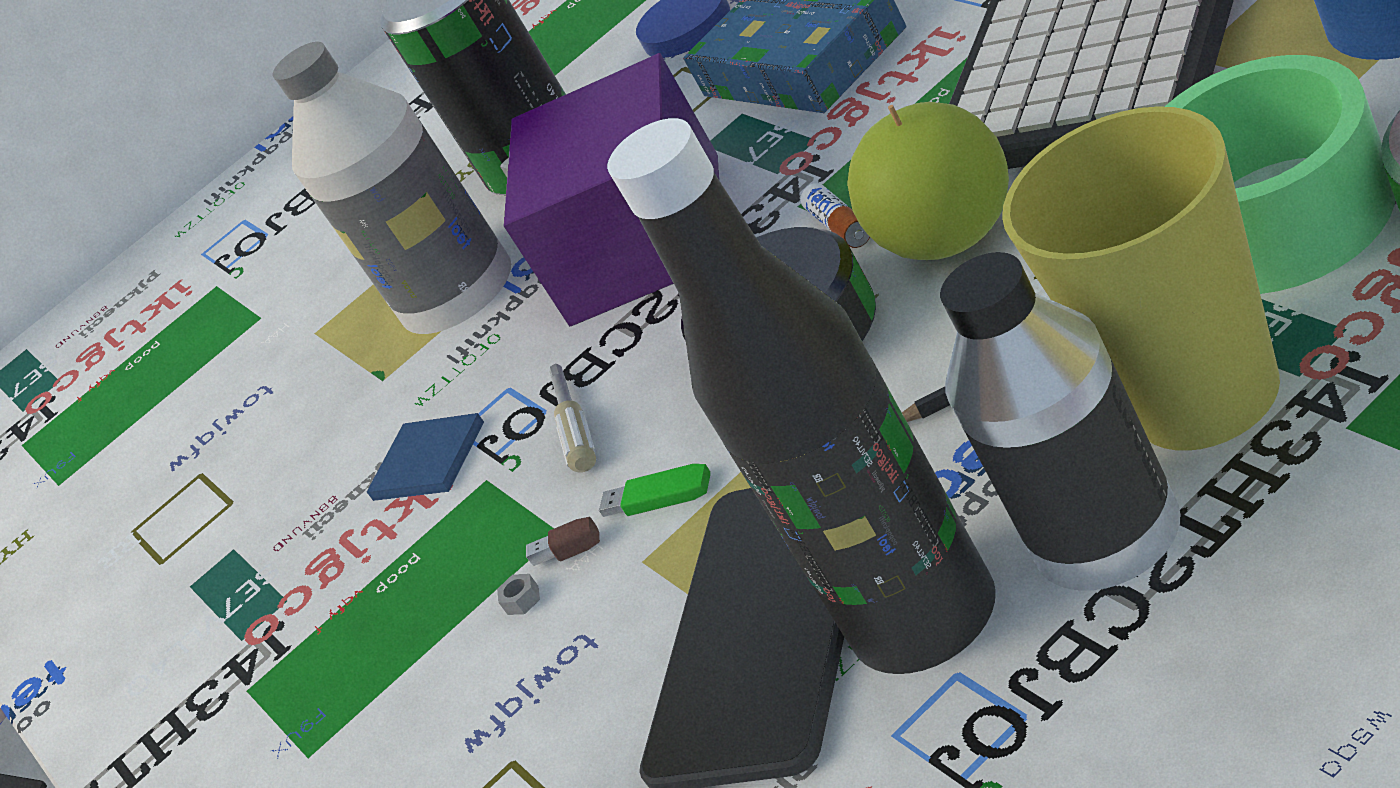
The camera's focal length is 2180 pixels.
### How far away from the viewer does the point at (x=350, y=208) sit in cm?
110.0cm.

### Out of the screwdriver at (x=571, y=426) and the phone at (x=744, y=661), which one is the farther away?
The screwdriver.

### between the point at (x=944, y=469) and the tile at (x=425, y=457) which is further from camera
The tile at (x=425, y=457).

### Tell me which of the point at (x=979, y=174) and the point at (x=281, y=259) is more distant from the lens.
The point at (x=281, y=259).

